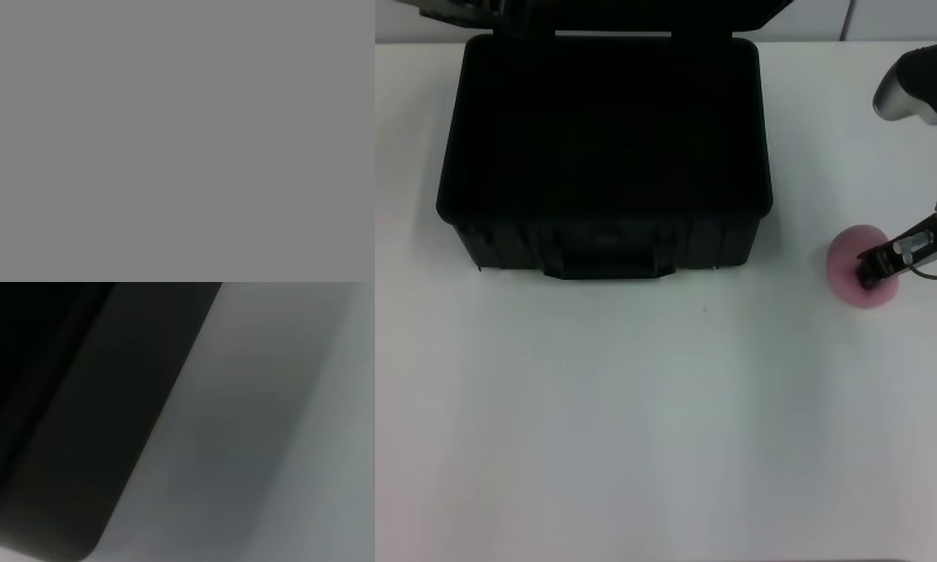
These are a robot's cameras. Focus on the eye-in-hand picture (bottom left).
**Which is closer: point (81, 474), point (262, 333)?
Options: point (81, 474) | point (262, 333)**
point (81, 474)

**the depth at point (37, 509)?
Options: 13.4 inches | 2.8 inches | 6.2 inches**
6.2 inches

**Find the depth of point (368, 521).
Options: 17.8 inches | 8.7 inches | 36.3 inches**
8.7 inches

